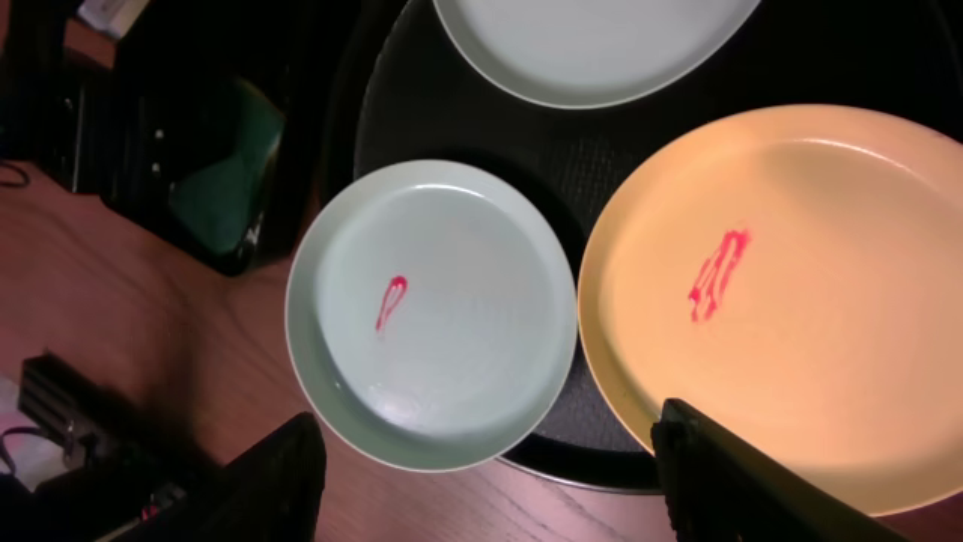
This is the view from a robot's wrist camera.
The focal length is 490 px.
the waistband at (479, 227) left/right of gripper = Not in the image
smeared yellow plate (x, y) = (796, 286)
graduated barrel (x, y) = Graduated barrel not visible
